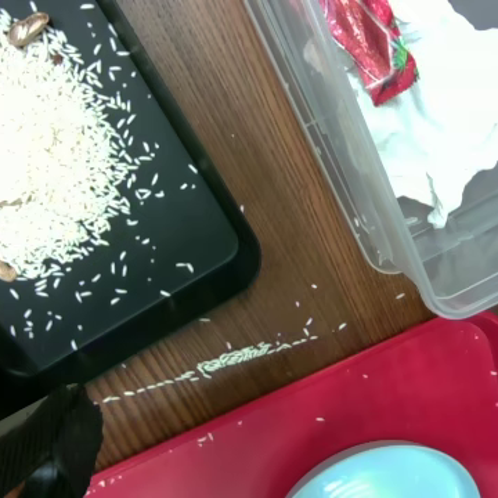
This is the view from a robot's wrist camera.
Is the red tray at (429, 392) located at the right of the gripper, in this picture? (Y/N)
Y
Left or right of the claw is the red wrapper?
right
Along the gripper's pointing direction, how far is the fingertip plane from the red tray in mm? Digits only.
197
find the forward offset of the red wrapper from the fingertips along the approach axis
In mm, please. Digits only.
201
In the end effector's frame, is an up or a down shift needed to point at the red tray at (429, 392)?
down
